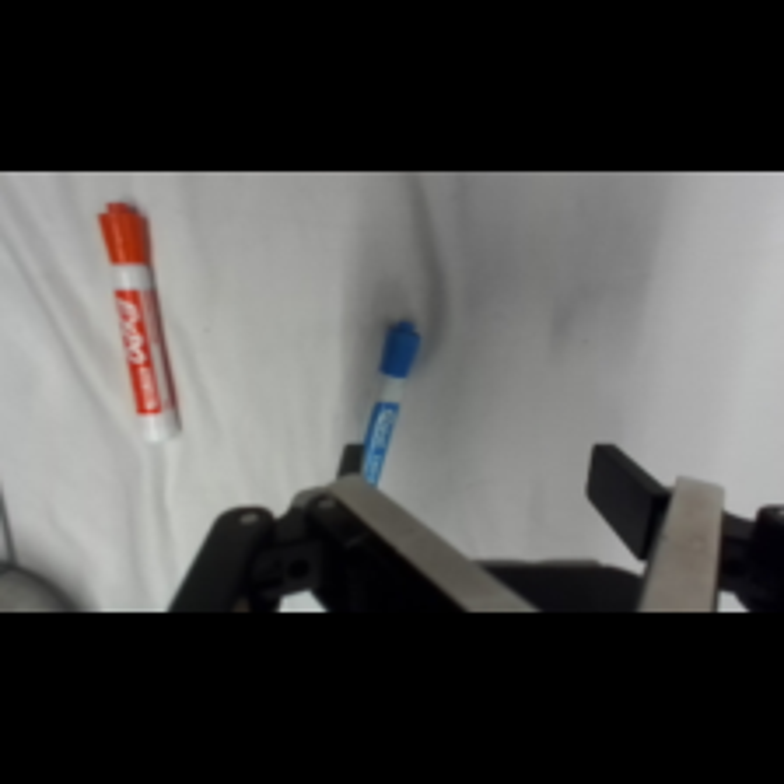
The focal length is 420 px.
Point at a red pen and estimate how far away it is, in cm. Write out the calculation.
Position in the image: (138, 323)
Endpoints: (120, 206), (164, 440)
Size in the image = √((164 − 120)² + (440 − 206)²) = 238 px
True size ≈ 11.7 cm
Depth = focal length × true size ÷ size in the image = 420 × 11.7 ÷ 238 = 20.6 cm
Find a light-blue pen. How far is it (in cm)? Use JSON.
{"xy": [390, 390], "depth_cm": 22.1}
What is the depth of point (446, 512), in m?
0.263
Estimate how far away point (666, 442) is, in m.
0.262
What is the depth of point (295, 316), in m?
0.228
